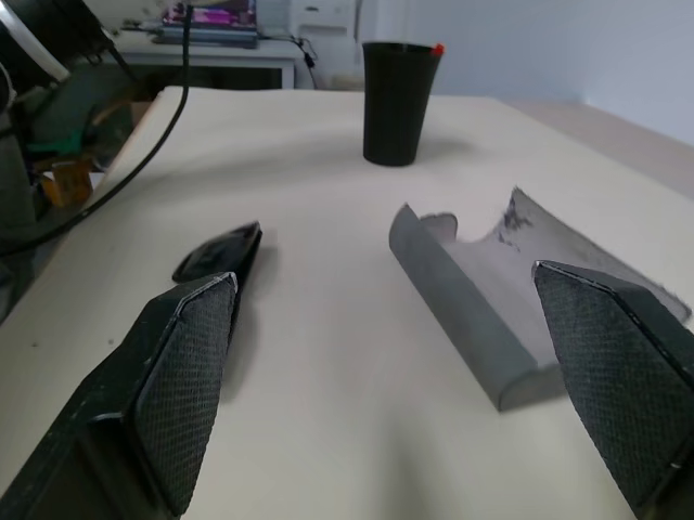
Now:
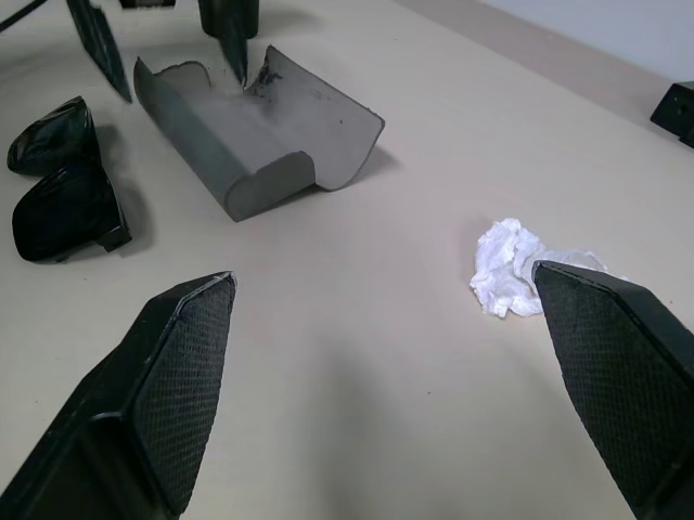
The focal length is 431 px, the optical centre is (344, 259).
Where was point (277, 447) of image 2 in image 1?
out of view
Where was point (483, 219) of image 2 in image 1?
hidden
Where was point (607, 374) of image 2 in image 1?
on the gripper
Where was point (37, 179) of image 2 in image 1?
hidden
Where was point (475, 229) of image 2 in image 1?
hidden
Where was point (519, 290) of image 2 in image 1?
out of view
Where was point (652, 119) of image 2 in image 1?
out of view
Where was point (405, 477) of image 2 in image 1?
out of view
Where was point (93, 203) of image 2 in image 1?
hidden
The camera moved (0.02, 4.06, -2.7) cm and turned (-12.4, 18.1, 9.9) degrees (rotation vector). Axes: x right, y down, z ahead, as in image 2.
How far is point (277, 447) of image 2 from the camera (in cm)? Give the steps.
Match in image 1: out of view, so can't triangulate
Depth by eye ≈ 15.4 cm
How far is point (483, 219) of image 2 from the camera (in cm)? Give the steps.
Match in image 1: hidden, so can't triangulate
Depth by eye ≈ 27.1 cm
